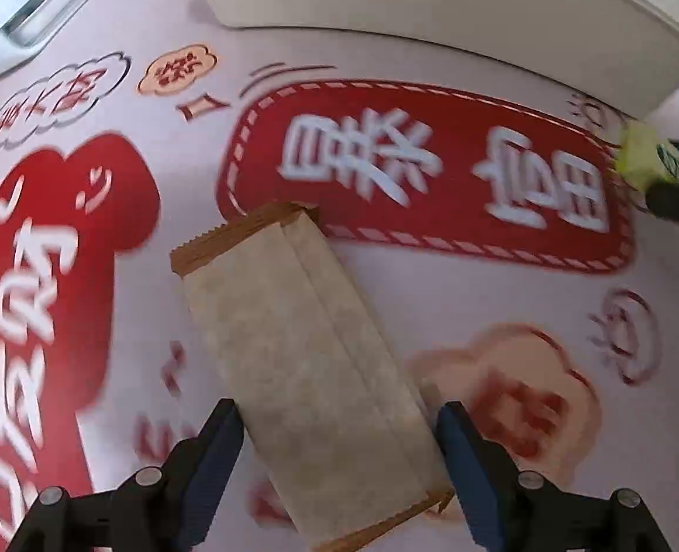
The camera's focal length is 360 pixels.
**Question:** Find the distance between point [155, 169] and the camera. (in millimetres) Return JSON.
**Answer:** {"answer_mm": 177}

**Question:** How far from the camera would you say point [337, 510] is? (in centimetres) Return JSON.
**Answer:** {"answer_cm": 9.4}

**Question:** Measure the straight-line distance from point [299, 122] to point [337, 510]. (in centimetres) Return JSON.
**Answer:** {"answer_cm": 17.6}

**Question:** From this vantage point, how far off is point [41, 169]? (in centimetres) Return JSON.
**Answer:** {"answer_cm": 19.3}

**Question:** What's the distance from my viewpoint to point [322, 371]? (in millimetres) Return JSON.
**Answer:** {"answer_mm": 109}

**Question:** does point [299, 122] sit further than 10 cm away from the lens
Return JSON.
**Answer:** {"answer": true}

